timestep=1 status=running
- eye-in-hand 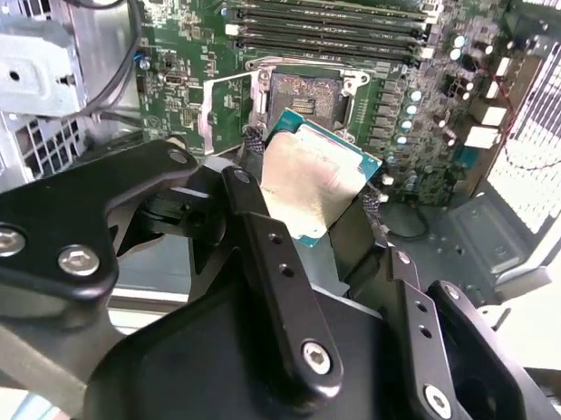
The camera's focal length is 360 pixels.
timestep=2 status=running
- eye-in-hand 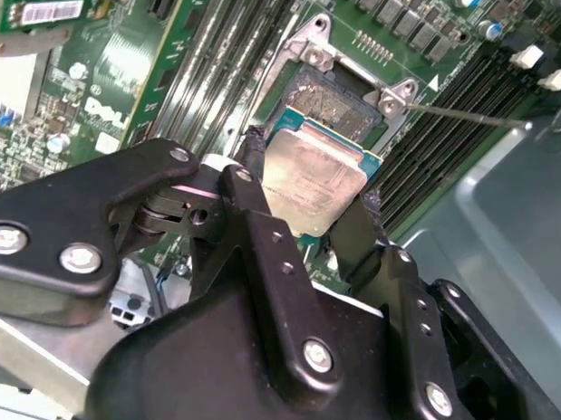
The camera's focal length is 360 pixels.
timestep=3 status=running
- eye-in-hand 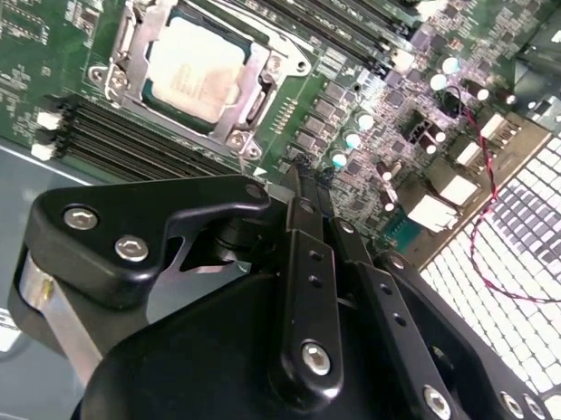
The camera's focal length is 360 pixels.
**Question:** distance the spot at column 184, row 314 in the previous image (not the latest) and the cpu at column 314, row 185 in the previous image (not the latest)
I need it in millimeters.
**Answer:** Roughly 92 mm.

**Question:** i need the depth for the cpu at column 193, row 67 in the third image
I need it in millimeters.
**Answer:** Close to 180 mm.

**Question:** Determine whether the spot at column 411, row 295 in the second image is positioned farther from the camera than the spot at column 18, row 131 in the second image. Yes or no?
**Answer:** no

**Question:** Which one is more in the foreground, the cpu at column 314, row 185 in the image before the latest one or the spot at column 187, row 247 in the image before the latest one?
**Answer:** The cpu at column 314, row 185 in the image before the latest one is in front.

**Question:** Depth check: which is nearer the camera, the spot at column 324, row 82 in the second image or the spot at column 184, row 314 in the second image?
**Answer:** Pretty sure it's the spot at column 184, row 314 in the second image.

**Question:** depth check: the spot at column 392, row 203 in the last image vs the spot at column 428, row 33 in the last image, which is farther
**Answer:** The spot at column 392, row 203 in the last image is further away.

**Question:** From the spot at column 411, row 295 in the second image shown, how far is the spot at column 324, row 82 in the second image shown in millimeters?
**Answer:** Estimated: 122 mm.

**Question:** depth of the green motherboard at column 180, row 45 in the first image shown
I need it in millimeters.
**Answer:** Somewhere near 284 mm.

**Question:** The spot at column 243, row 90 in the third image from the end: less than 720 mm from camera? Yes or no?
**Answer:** yes

